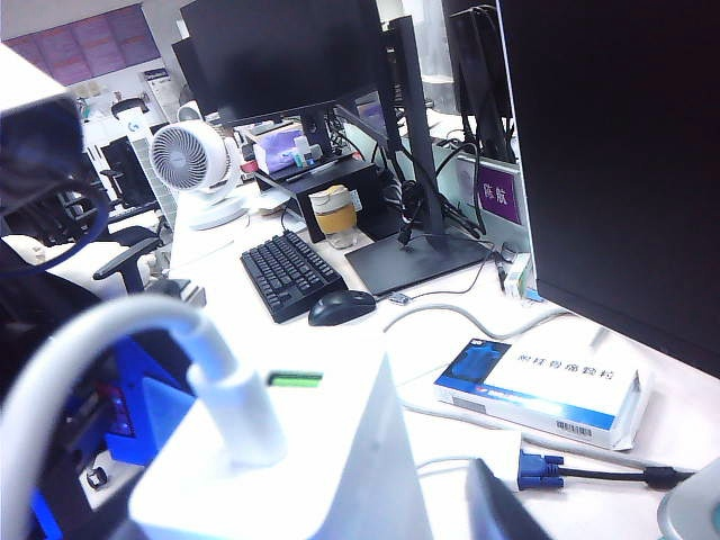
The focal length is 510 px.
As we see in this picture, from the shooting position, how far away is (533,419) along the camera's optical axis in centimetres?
50.3

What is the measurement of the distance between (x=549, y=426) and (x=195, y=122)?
137.5 centimetres

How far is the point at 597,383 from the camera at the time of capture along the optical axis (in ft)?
1.669

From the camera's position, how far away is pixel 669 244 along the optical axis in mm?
259

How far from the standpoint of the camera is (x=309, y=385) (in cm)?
9.5

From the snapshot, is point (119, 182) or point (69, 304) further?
point (119, 182)

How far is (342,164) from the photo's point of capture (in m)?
1.290

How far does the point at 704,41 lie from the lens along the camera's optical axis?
7.99 inches

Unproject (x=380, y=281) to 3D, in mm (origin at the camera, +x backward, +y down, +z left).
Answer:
(-890, 23, -25)

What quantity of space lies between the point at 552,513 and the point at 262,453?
16.56 inches

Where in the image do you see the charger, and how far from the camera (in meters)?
[303,471], 0.078 meters

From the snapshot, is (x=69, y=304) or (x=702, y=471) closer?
(x=702, y=471)

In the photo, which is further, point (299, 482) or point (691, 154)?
point (691, 154)

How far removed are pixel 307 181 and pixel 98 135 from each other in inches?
204.65

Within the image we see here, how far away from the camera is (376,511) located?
0.089 metres

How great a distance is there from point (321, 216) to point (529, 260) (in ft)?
1.554

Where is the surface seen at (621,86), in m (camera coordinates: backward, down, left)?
(-0.246, -0.087, -0.122)

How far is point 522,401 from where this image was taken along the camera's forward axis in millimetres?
515
